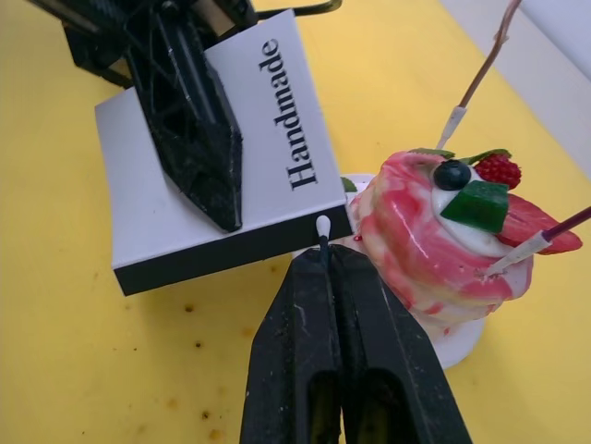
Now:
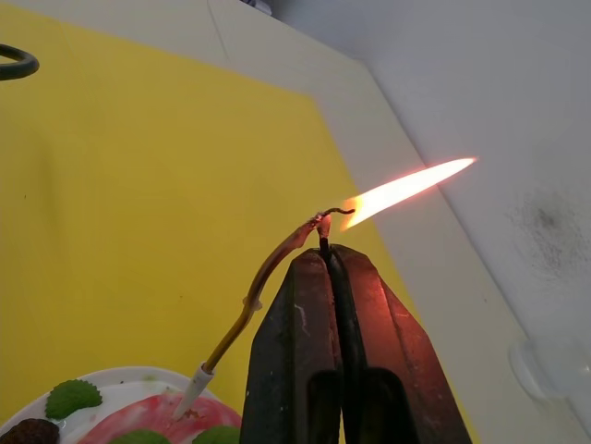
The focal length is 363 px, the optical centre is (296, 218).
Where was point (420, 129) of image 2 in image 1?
[553, 13]
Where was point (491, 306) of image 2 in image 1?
out of view
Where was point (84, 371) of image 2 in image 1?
hidden
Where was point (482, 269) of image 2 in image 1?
out of view
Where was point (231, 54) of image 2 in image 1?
out of view
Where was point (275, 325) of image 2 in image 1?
on the gripper
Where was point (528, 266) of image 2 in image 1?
out of view
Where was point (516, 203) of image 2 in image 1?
out of view
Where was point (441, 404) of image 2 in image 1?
on the gripper
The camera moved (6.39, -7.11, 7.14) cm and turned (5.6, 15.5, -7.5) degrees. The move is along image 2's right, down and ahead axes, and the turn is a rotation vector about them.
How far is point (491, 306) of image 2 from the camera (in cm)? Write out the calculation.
Same point in image 1: out of view, so can't triangulate
Depth ≈ 50.6 cm
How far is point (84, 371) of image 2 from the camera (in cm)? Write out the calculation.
Same point in image 1: hidden, so can't triangulate
Depth ≈ 16.8 cm
